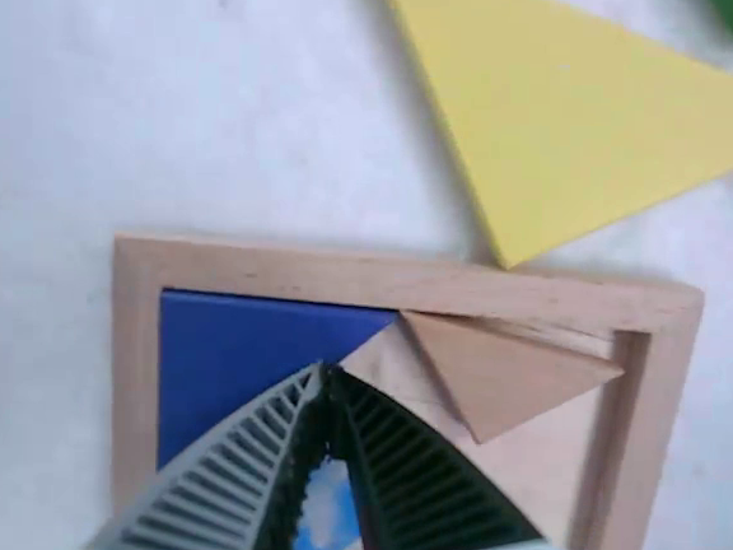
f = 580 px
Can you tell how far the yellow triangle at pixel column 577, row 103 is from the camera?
The yellow triangle at pixel column 577, row 103 appears at a camera distance of 4.1 in.
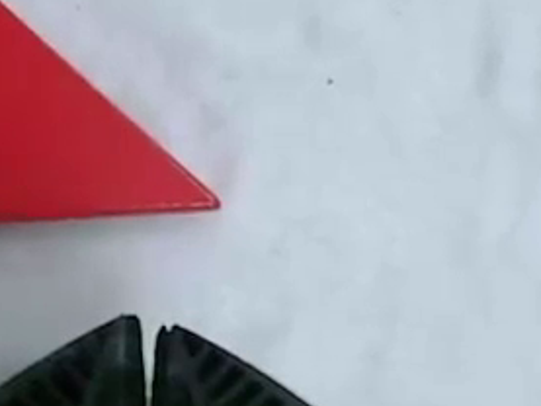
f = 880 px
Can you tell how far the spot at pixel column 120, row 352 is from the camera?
The spot at pixel column 120, row 352 appears at a camera distance of 4.5 in.
